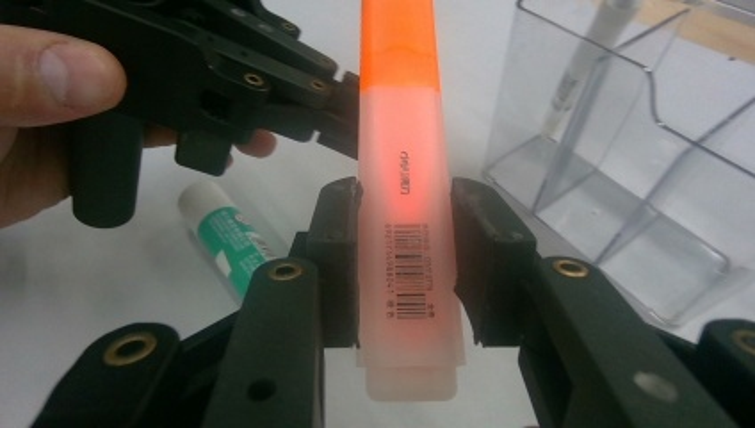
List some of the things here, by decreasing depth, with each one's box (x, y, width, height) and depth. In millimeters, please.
- clear plastic organizer: [483, 0, 272, 325], 143 mm
- marker pen: [541, 0, 102, 137], 131 mm

